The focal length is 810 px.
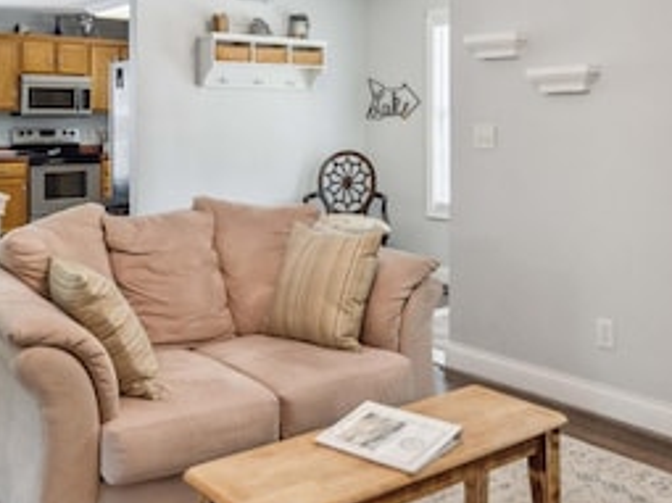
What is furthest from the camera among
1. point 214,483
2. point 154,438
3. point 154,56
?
point 154,56

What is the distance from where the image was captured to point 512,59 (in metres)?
3.89

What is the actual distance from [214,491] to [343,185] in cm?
484

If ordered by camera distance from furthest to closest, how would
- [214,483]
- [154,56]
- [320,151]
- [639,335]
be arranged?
[320,151], [154,56], [639,335], [214,483]

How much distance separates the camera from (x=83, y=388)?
7.18ft

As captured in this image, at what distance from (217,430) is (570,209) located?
2.04 metres

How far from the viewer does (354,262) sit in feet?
10.2

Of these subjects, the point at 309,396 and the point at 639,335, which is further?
the point at 639,335

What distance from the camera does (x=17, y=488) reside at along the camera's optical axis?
2.32 m

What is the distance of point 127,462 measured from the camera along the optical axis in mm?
2235

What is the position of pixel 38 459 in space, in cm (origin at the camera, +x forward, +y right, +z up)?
(219, -80, -55)

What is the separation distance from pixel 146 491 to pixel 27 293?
26.7 inches

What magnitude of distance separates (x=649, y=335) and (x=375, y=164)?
11.9 ft

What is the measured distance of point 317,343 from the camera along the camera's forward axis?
310 centimetres

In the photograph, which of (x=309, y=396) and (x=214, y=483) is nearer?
(x=214, y=483)

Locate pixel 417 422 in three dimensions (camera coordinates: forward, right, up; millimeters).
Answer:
(2255, 209, -448)

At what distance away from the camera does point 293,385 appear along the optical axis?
270cm

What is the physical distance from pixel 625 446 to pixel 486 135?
1.54 metres

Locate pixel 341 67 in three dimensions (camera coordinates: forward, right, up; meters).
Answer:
(6.64, 0.03, 1.54)

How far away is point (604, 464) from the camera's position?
126 inches

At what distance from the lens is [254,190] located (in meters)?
6.15

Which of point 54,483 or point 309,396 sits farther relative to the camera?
point 309,396

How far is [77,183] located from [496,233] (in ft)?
16.4
